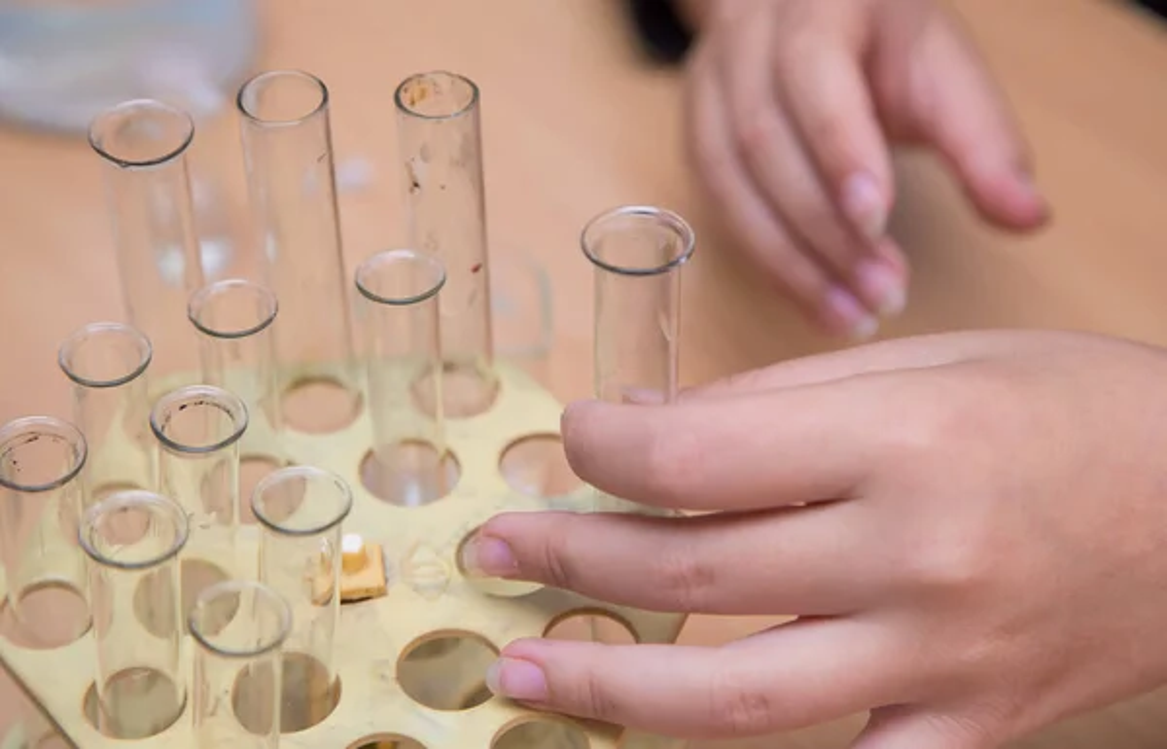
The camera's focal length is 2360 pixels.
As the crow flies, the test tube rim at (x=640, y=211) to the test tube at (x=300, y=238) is 8 cm.
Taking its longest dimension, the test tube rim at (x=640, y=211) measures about 2 cm.
